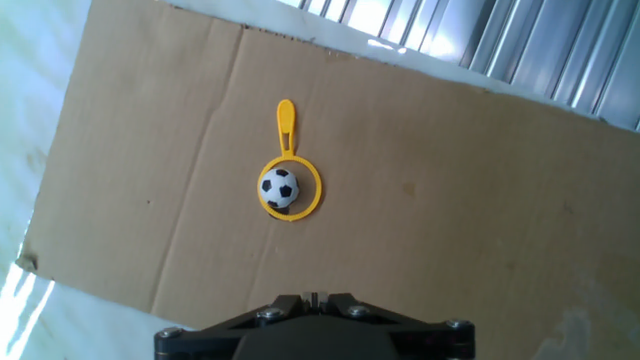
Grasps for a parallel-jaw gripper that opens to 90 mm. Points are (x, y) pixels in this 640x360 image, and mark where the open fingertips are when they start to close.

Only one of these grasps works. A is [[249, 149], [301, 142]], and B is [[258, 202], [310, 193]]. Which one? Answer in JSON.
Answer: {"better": "B", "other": "misses"}

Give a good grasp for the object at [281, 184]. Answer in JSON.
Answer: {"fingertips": [[277, 156], [287, 217]]}

